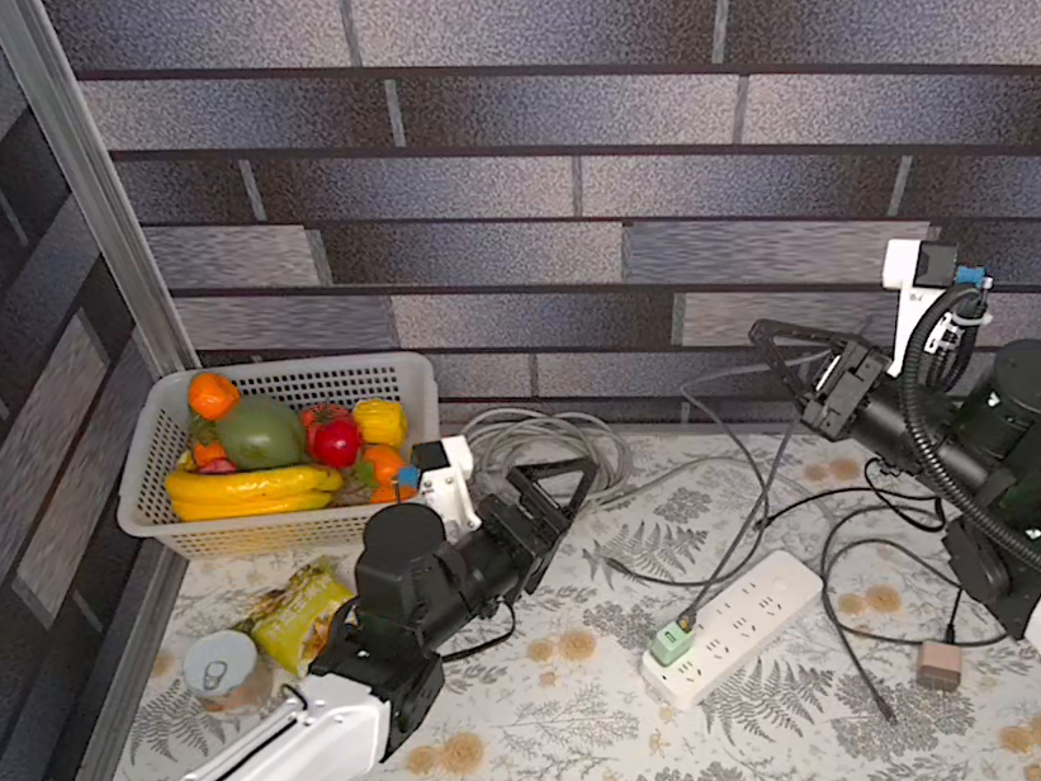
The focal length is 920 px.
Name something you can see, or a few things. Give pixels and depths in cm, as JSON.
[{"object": "green charger plug", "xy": [668, 644], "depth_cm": 94.1}, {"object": "orange plastic tangerine", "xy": [212, 396], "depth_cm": 110.9}, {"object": "green plastic mango", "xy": [259, 431], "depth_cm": 109.7}, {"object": "white power strip", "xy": [784, 583], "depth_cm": 106.0}, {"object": "pink charger plug", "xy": [940, 663], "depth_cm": 98.1}, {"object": "yellow plastic banana", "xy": [197, 492], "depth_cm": 108.1}]
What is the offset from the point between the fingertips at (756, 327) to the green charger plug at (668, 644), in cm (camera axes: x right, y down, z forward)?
-4.5, 26.9, 26.9
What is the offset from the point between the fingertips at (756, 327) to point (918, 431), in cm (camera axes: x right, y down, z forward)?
9.7, 8.2, -6.4
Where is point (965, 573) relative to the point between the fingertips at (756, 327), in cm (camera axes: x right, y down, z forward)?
11.9, 17.4, -8.6
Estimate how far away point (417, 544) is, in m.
0.64
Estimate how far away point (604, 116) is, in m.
0.95
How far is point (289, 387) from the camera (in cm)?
117.7
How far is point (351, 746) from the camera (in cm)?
59.0
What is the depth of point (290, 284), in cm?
110.4
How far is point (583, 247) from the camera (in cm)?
107.2
